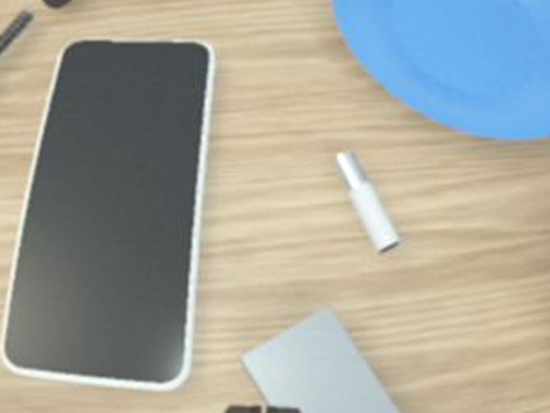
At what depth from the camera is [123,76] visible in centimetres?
25.4

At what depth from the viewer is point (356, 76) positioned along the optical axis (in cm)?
26.9

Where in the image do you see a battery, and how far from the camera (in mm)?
(365, 202), 233 mm

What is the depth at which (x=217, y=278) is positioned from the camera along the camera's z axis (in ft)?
0.753

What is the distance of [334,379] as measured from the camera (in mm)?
197

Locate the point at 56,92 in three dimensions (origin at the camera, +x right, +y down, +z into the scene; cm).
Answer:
(-10.0, -5.1, 25.0)

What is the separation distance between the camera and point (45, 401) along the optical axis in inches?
8.16

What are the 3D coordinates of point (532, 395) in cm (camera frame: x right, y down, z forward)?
(10.5, 7.9, 21.5)

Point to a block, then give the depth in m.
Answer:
(347, 412), 0.193 m

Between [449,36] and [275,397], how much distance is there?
7.62 inches

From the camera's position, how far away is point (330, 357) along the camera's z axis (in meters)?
0.200

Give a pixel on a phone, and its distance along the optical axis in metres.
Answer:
(114, 217), 0.229 metres

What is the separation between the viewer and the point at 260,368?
0.198 m

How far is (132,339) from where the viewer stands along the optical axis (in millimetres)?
211
